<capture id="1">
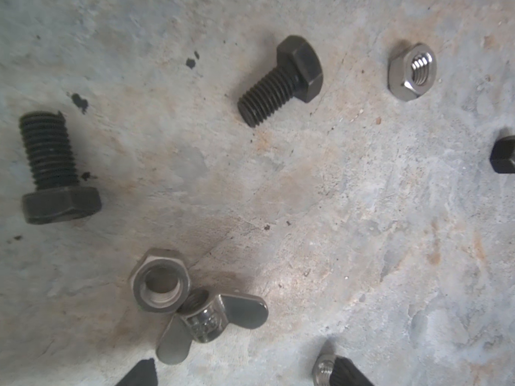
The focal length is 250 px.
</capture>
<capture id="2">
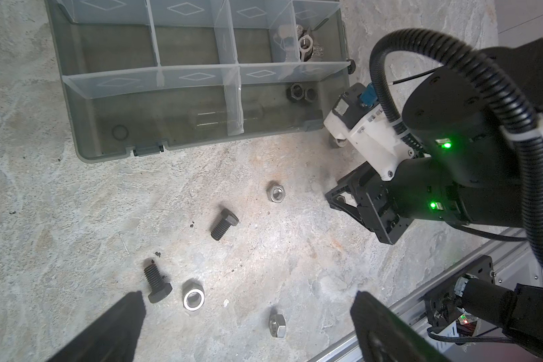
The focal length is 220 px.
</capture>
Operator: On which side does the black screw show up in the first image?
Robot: left
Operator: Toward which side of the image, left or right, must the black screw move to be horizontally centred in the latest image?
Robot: right
